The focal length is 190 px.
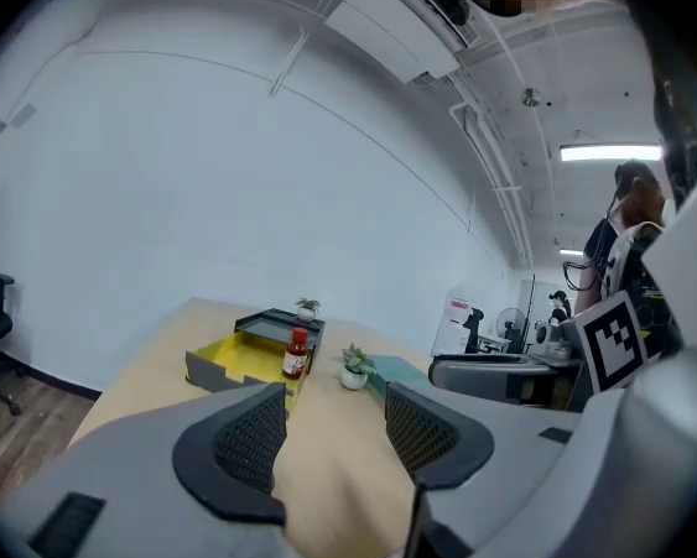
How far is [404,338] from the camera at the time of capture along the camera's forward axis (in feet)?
5.70

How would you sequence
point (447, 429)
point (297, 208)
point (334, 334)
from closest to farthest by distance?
point (447, 429)
point (334, 334)
point (297, 208)

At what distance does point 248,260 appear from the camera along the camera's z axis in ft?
3.01

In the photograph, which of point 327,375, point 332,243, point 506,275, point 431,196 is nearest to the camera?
point 327,375

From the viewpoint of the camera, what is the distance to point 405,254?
62.83 inches

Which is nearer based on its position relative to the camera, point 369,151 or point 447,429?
point 447,429

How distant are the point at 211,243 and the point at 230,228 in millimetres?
127

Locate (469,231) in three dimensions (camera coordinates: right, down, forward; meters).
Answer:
(1.659, -0.655, 2.305)

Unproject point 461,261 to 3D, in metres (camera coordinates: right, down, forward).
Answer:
(1.449, -0.233, 2.225)

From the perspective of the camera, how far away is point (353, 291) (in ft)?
4.34

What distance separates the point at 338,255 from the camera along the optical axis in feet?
4.02

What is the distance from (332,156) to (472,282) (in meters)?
2.54

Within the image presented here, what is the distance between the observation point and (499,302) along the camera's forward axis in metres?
3.54

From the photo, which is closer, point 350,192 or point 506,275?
point 350,192

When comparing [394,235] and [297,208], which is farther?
[394,235]

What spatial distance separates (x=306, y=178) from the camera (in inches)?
41.25

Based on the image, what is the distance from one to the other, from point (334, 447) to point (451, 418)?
0.24 metres

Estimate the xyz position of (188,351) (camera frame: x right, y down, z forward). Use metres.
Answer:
(-0.266, 0.120, 0.237)

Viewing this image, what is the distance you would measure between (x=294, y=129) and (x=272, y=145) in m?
0.19

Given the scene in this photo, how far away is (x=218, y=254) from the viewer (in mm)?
828

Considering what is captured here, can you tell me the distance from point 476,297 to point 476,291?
0.336ft

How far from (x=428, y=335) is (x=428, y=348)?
0.588ft

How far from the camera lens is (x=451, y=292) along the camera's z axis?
7.004 feet
